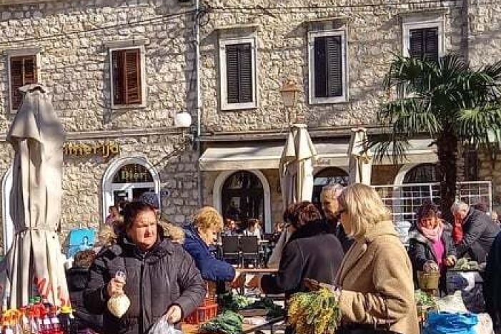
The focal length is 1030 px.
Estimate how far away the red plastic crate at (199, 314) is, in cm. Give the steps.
Endpoints: (190, 324), (217, 302)
Physical span ≈ 27.4 cm
Apparent span = sqrt((217 - 190)^2 + (324 - 302)^2) = 35 px
Depth = focal length * physical span / apparent span = 1030 * 27.4 / 35 = 806.3 cm
